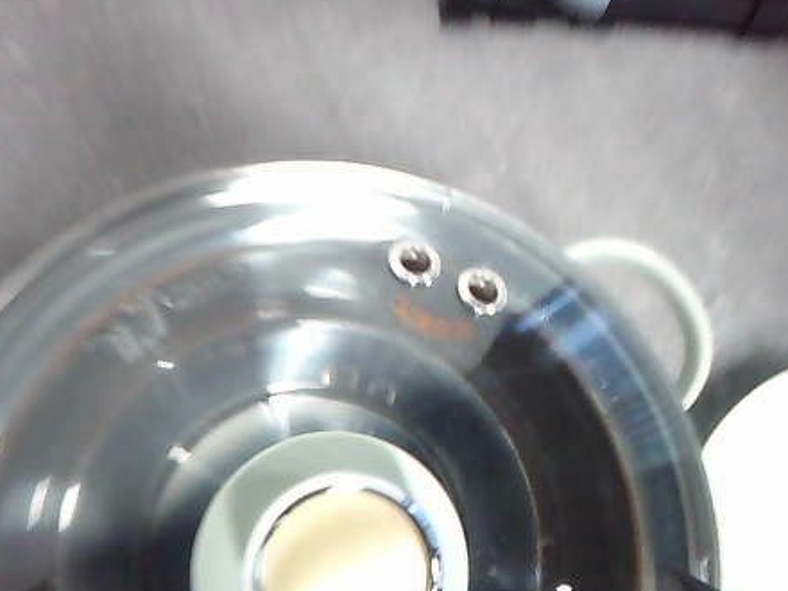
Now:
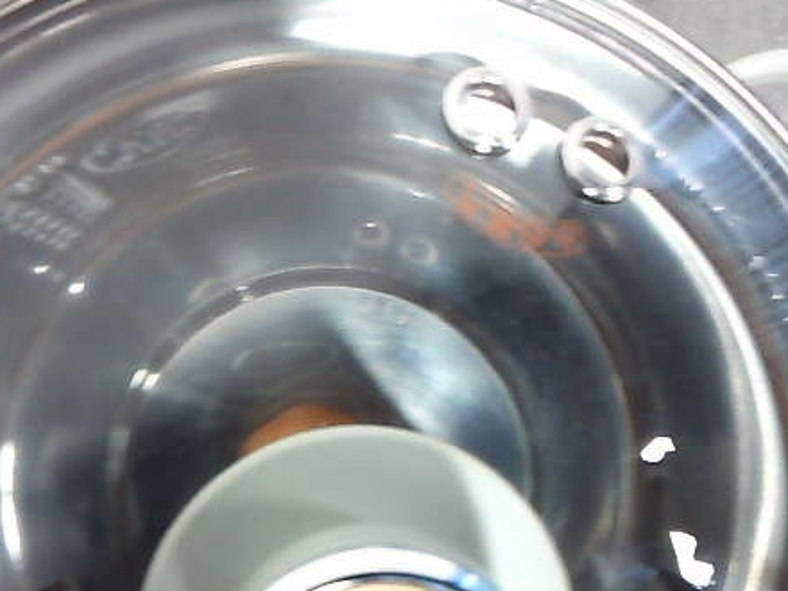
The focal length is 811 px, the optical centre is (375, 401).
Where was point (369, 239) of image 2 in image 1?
[341, 366]
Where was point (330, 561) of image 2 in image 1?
[320, 477]
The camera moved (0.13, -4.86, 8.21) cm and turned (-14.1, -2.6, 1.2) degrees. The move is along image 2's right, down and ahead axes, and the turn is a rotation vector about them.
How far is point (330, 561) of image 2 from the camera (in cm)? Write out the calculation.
Same point in image 1: (320, 477)
Lens distortion: small
With the camera's turn undone = (320, 477) rotated by (14.1, 2.6, -1.2) degrees = (356, 277)
Shift in y = 277 − 561 = -284 px
Pixels from centre = 277 − 401 = -124 px
Depth = (focal length × move down − pixels from centre × move ahead) ÷ shift = (811 × (-4.86) − (-124) × 8.21) ÷ (-284) = (-3941.46 − (-1018.04)) ÷ (-284) = -2923.42 ÷ (-284) = 10.3 cm
